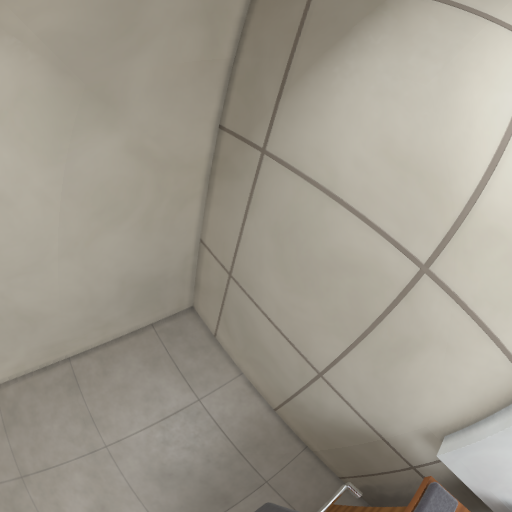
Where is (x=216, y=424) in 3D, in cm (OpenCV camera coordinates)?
(-21.4, 91.1, 114.4)

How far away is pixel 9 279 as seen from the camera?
653mm

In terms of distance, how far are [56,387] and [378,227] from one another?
5.594 ft

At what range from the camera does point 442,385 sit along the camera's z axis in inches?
19.92

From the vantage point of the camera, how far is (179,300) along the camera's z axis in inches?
60.78

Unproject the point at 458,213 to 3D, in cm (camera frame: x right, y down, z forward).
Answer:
(42.8, -9.0, 40.8)

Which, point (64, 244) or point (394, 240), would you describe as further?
point (64, 244)

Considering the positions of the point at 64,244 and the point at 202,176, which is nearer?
the point at 64,244

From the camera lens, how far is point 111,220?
87.5cm

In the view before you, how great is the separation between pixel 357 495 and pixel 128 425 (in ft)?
3.69

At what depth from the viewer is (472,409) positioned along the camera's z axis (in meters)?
0.43

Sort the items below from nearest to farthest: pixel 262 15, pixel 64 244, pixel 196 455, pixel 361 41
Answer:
pixel 361 41 → pixel 262 15 → pixel 64 244 → pixel 196 455

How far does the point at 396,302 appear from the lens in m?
0.58

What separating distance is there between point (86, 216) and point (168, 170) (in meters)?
0.37

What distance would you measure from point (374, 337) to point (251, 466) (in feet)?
3.27

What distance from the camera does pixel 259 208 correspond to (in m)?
0.89

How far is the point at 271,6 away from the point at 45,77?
0.72 metres

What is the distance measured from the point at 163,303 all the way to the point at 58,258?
75.2 cm

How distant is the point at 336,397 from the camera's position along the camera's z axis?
33.62 inches

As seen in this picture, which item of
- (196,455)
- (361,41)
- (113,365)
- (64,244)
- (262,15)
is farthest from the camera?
(113,365)

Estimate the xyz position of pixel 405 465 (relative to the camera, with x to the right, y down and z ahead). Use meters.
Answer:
(0.602, 0.843, 0.637)

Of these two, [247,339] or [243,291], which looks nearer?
[243,291]

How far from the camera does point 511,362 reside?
13.41 inches
